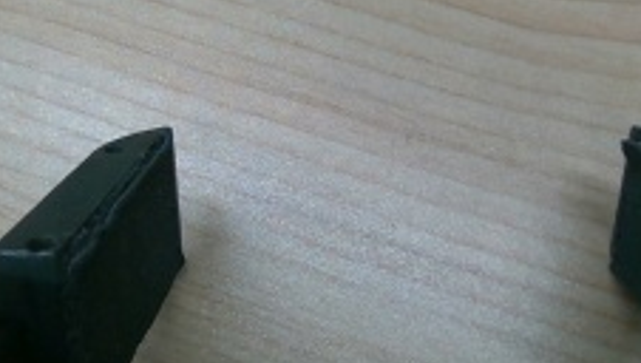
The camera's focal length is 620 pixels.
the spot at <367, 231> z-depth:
107 millimeters
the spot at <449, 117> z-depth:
113 millimeters
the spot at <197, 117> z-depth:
116 millimeters
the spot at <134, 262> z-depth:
76 millimeters
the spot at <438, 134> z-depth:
112 millimeters
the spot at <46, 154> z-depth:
116 millimeters
